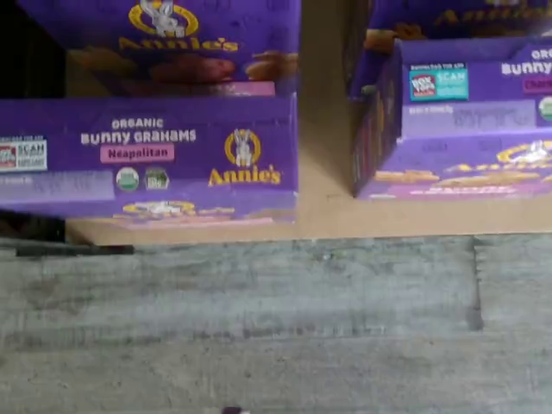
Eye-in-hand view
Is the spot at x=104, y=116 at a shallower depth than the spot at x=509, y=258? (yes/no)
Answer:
yes
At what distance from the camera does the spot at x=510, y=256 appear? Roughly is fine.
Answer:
0.48 m
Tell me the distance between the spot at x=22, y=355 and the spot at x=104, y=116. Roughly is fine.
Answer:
0.36 m
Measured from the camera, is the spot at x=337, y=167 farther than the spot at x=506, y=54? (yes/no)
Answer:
yes
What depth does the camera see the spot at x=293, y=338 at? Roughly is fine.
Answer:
0.48 m
